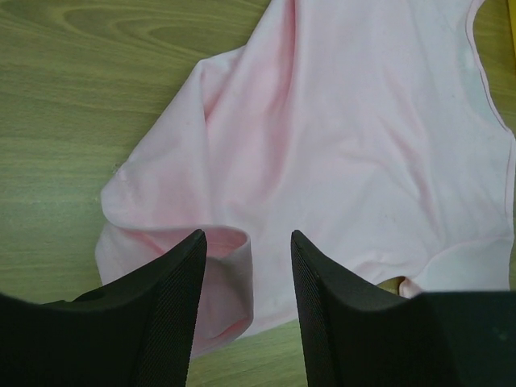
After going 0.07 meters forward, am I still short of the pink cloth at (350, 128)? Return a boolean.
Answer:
True
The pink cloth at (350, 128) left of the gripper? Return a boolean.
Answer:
False
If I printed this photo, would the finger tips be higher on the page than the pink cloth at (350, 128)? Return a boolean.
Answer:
False
